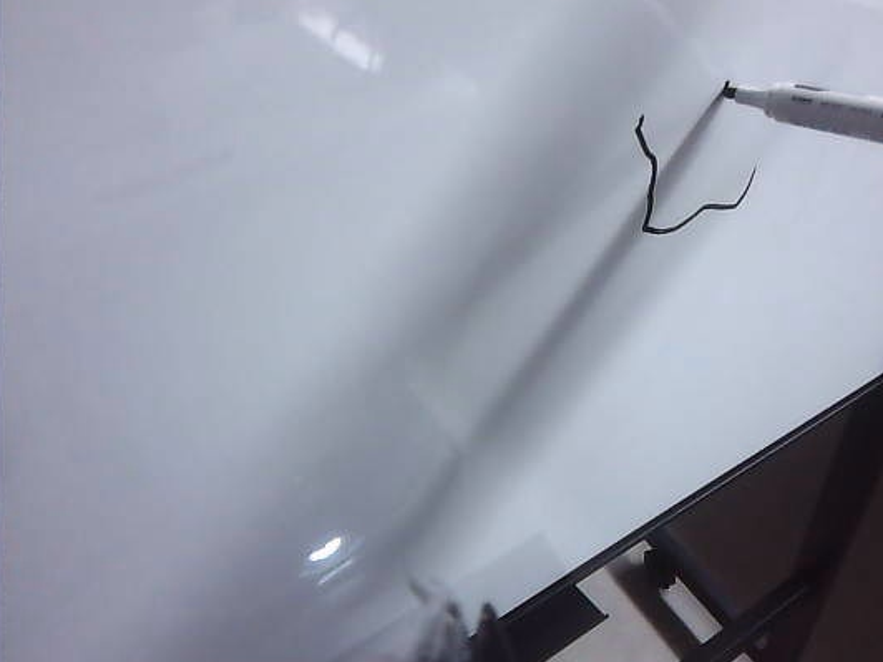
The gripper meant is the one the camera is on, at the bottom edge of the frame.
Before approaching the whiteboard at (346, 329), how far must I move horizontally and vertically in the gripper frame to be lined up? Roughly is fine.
Go 0.06 m left and 0.05 m down.

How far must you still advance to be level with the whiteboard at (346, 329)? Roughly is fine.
0.17 m forward.

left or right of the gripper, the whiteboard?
I'd say left.

